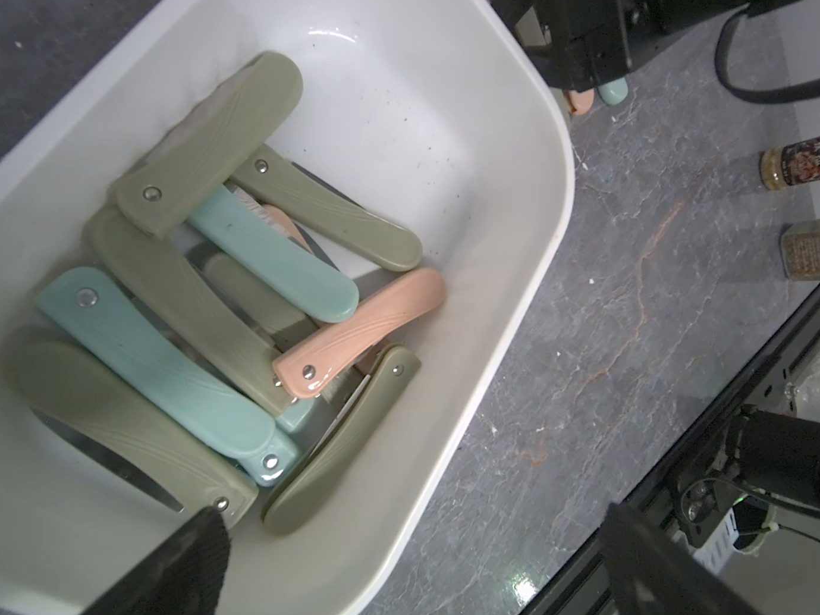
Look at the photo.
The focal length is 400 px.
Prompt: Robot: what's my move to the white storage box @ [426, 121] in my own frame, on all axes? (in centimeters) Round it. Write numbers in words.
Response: One centimetre right, seven centimetres up, eighteen centimetres forward

